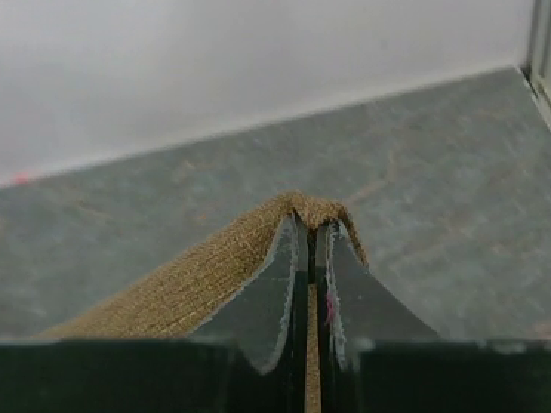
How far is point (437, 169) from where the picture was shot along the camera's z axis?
0.72 meters

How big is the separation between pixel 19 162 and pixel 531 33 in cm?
75.1

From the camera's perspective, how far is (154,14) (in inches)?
26.92

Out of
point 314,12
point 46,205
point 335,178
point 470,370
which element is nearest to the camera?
point 470,370

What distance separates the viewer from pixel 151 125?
0.83 meters

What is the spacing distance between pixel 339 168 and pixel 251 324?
68.8 centimetres

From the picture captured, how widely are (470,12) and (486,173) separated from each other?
0.706 feet

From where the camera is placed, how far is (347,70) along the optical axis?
78.3cm

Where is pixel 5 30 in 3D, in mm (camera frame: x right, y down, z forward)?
(-317, -208, 685)

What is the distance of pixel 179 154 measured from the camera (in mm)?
841

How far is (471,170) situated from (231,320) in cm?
67.8

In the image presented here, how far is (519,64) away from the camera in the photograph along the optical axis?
2.589 ft

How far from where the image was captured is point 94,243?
2.590 ft

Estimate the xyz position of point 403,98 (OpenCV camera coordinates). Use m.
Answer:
(0.182, -0.153, 0.801)

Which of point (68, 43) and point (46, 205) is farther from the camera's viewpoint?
point (46, 205)

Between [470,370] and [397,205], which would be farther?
[397,205]

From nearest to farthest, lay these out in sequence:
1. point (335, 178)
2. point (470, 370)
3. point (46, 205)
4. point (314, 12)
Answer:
point (470, 370) → point (314, 12) → point (335, 178) → point (46, 205)

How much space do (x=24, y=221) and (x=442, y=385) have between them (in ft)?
2.89

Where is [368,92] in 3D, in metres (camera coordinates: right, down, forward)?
(0.133, -0.164, 0.814)

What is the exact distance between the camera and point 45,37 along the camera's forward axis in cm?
69.8

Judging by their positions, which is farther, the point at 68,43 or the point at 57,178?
the point at 57,178

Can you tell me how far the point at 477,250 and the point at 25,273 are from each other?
22.49 inches

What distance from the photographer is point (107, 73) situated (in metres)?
0.75
